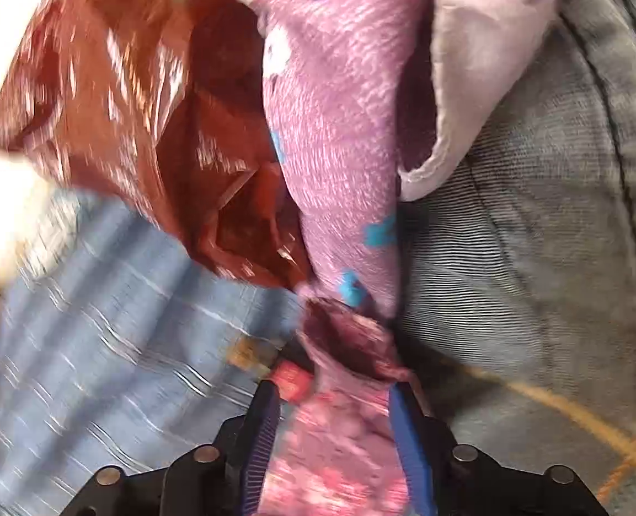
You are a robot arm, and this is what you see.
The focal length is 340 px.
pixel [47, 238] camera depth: 0.377 m.
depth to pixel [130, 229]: 0.378 m.
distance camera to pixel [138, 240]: 0.376 m.
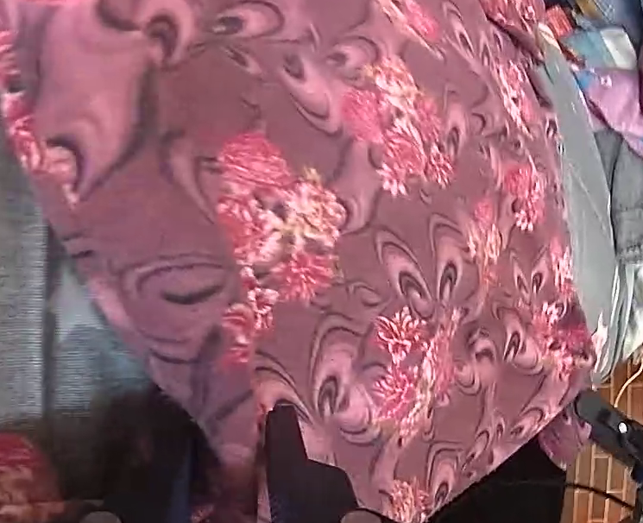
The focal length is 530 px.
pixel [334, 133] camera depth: 0.163 m.
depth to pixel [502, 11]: 0.312 m.
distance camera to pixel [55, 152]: 0.098 m.
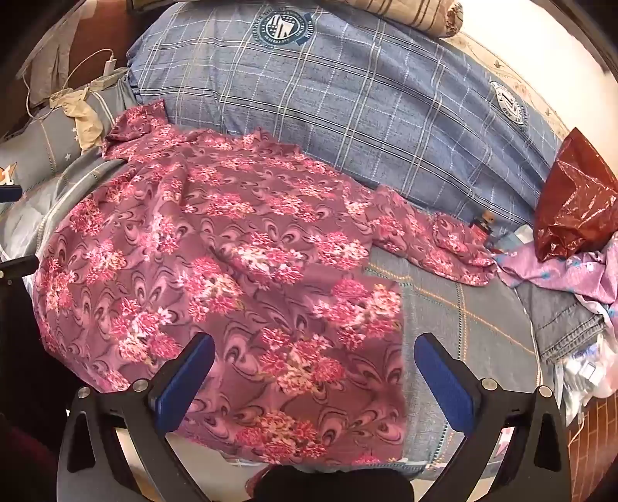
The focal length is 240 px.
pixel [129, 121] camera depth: 0.422 m.
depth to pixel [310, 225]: 0.318 m.
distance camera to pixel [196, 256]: 0.206 m.
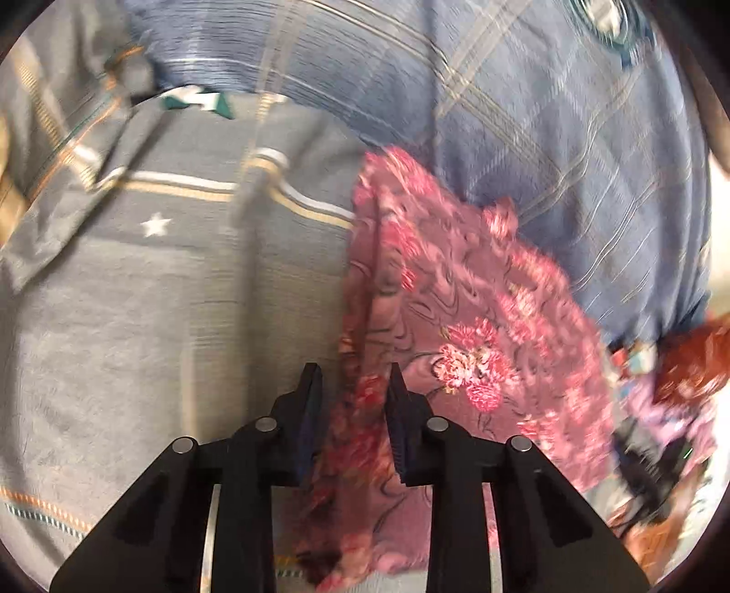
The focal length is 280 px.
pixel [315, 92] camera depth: 0.166 m.
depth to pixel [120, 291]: 0.114 m.
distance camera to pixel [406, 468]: 0.068 m.
